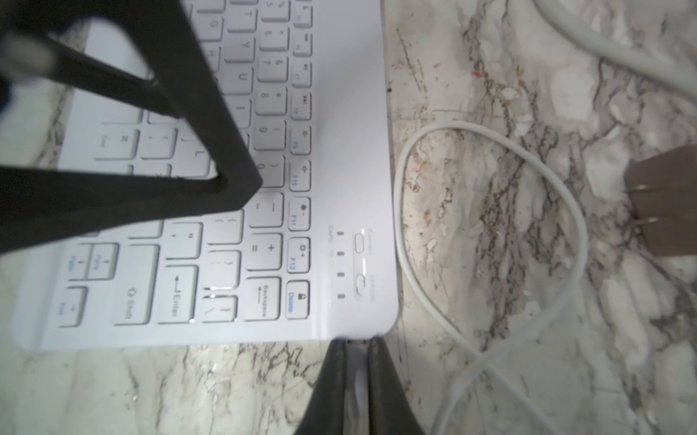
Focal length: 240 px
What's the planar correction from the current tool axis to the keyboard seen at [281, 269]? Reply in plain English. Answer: It needs 3.0cm left and 2.2cm up.
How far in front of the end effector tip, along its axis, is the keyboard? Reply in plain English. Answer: 2.1cm along the approach axis.
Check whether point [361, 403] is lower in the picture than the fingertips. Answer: Yes.
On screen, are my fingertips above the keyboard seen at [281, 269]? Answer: No.
